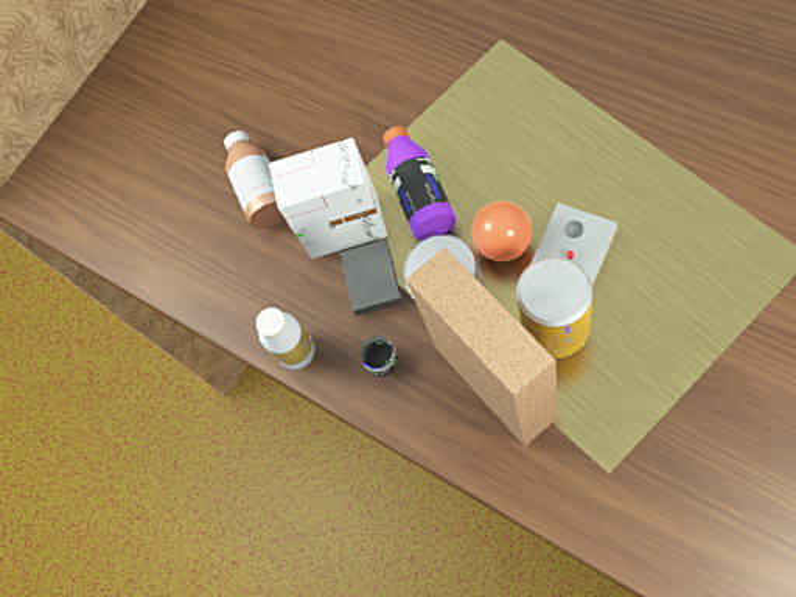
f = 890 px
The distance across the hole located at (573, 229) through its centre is 0.9 in.
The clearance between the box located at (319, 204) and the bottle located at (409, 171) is 0.8 in.
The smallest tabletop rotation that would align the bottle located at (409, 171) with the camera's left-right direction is 70°.
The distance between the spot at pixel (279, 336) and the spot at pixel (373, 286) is 5.3 in.
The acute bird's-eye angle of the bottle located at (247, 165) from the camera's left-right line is 65°.
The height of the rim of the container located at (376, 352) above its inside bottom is 0.9 in.
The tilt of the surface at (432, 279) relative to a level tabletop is 0°.
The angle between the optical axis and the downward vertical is 24°.
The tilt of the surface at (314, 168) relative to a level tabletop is 0°.
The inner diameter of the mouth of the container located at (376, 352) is 1.4 in.
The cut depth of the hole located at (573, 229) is 0.5 in.
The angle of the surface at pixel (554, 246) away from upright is 90°.
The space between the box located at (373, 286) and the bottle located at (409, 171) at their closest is 1.2 in.
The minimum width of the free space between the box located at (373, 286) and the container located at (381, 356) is 1.6 in.
